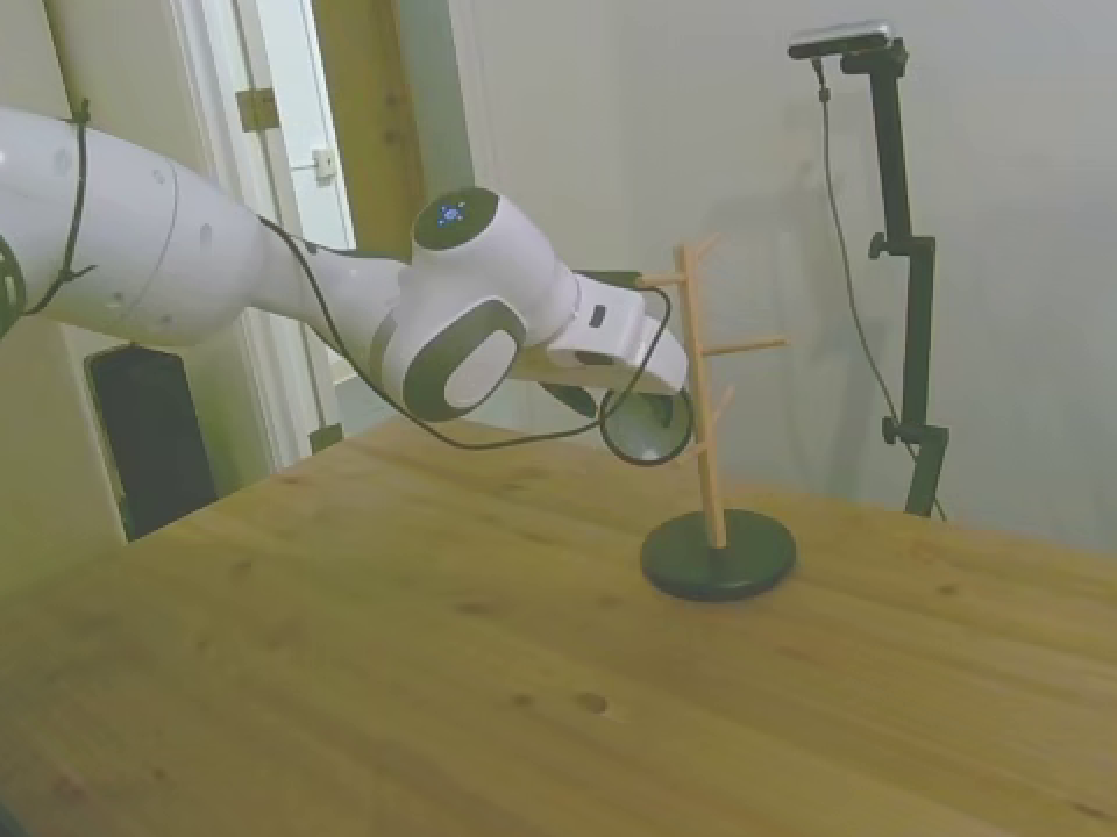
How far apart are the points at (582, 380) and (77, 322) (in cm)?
45.5
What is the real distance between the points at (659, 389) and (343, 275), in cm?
29.0
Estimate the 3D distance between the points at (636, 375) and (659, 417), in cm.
10.7
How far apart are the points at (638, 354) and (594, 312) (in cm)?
5.1
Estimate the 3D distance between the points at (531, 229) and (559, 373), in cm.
19.1
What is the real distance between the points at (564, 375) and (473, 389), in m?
0.173
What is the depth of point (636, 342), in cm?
75.3
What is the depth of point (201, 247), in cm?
50.6
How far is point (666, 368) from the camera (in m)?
0.779
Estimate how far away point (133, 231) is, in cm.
47.8
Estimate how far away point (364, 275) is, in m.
0.739
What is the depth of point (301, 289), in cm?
70.2
